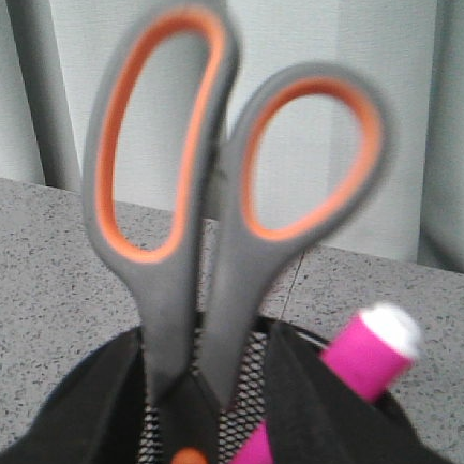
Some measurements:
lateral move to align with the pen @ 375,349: right: 3.7 cm
